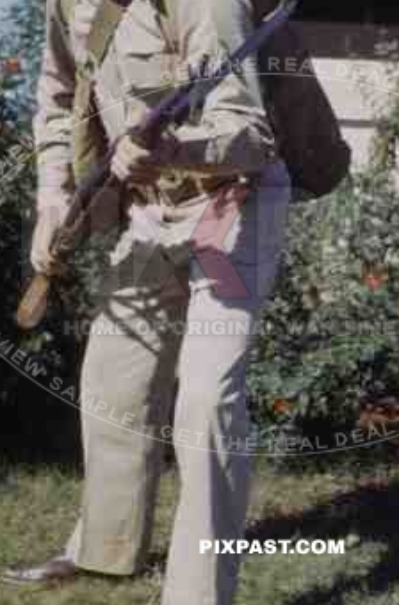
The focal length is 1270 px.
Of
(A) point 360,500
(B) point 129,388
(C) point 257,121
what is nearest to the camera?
(C) point 257,121

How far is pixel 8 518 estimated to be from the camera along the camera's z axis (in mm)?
4366

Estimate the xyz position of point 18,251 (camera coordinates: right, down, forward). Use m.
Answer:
(-0.69, -0.20, 4.91)

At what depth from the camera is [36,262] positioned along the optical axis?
3422 mm

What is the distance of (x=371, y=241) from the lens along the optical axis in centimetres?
533

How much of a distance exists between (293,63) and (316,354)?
6.38ft

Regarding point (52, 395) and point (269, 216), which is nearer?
point (269, 216)

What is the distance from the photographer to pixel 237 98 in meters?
2.89

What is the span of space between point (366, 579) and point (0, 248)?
1.92 meters

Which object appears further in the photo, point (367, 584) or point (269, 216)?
point (367, 584)

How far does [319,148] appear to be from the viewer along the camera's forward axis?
11.1 ft

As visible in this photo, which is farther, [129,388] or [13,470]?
[13,470]

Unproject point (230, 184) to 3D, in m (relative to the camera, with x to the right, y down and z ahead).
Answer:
(0.08, -0.29, 3.11)

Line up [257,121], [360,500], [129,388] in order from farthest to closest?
[360,500] → [129,388] → [257,121]

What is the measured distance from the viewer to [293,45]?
3.23 meters

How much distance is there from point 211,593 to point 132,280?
0.87m

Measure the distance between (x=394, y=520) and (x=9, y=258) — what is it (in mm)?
1750

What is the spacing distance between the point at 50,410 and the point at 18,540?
123 cm

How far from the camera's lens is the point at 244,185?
309 centimetres

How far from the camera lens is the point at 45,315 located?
4902 mm

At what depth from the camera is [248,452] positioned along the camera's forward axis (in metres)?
3.20

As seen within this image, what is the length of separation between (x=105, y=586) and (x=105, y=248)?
1677mm

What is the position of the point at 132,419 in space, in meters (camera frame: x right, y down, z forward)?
(-0.19, 0.32, 3.55)
